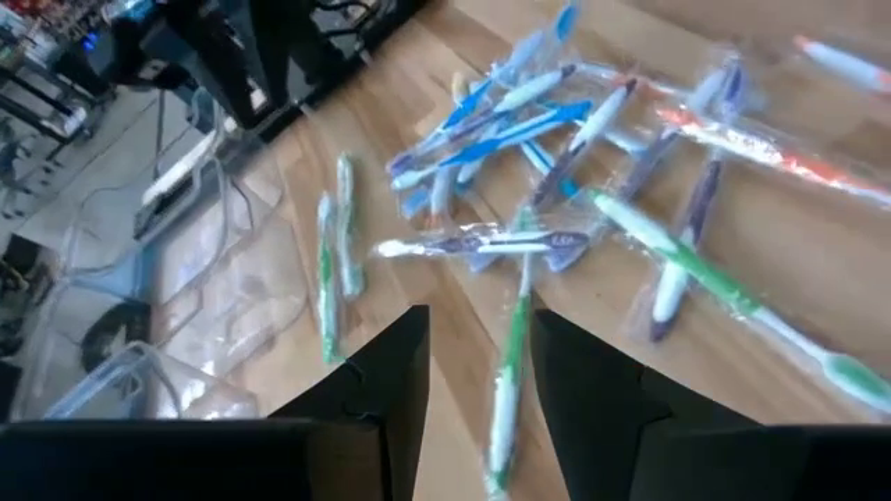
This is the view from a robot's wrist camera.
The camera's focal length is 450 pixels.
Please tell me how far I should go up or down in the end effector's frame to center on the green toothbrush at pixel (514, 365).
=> Down: 108 millimeters
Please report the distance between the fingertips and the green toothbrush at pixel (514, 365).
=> Approx. 186 millimeters
